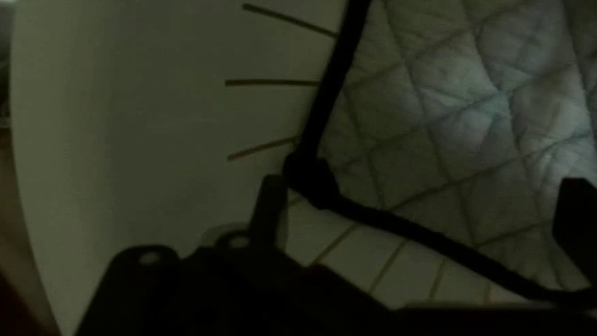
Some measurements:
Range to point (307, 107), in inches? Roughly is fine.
9 in
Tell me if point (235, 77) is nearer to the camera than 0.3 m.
yes
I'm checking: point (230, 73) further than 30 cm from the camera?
no
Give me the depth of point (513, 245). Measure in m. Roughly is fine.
0.22 m
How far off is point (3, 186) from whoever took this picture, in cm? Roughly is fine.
35 cm
